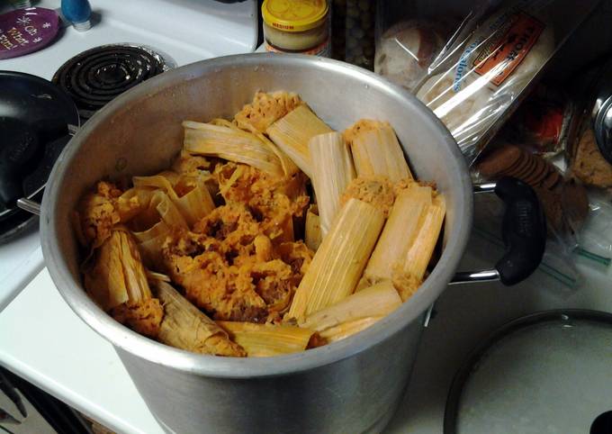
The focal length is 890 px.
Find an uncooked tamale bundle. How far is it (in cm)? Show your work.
Location: (191, 326)
Opposite edges: (153, 290), (244, 356)
Size in pixels = √((244 − 153)² + (356 − 290)²) = 112 px
True size ≈ 9.2 cm
Distance from the camera = focal length × true size / size in pixels = 890 × 9.2 / 112 = 73.1 cm
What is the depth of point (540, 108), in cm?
97.4
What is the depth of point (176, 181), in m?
0.87
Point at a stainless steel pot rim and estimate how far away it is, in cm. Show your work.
Location: (253, 364)
Opposite edges: (44, 252), (469, 230)
Size in pixels = √((469 − 44)² + (252 − 230)²) = 426 px
True size ≈ 31.0 cm
Distance from the camera = focal length × true size / size in pixels = 890 × 31.0 / 426 = 64.8 cm
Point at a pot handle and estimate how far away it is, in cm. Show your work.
Location: (514, 234)
Opposite edges: (504, 284), (525, 184)
Size in pixels = √((525 − 504)² + (284 − 184)²) = 102 px
True size ≈ 8.3 cm
Distance from the camera = focal length × true size / size in pixels = 890 × 8.3 / 102 = 72.4 cm
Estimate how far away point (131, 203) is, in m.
0.82
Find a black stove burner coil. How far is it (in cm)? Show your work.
Location: (105, 75)
Opposite edges: (62, 88), (157, 58)
Size in pixels = √((157 − 62)² + (88 − 58)²) = 100 px
True size ≈ 12.4 cm
Distance from the camera = focal length × true size / size in pixels = 890 × 12.4 / 100 = 110.4 cm
